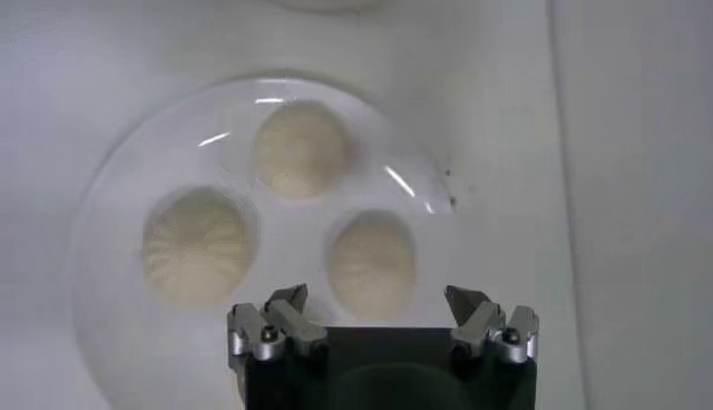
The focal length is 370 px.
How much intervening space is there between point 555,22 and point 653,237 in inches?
10.08

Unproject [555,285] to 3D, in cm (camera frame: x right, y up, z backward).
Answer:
(19.7, -8.0, -36.8)

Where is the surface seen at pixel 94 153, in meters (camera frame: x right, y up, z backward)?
(-0.216, 0.043, -0.292)

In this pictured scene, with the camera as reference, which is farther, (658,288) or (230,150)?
(658,288)

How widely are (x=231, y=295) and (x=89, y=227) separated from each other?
0.12 meters

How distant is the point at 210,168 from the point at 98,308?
136 millimetres

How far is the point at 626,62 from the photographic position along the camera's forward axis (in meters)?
0.39

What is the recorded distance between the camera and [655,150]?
1.284 ft

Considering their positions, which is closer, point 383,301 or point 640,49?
point 383,301

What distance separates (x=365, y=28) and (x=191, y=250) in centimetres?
25.8

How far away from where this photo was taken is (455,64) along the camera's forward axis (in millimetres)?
368

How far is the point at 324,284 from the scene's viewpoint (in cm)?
31.8

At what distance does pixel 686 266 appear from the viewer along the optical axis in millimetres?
387

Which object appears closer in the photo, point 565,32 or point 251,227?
point 251,227

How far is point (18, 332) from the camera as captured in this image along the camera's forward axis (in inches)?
10.66

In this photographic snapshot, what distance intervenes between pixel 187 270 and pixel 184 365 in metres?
0.08

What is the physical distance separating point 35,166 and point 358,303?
11.07 inches

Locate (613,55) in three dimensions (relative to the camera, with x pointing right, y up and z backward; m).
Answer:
(0.277, 0.166, -0.396)

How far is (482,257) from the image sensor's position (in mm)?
349

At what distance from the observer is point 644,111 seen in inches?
15.41

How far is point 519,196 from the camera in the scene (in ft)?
1.21
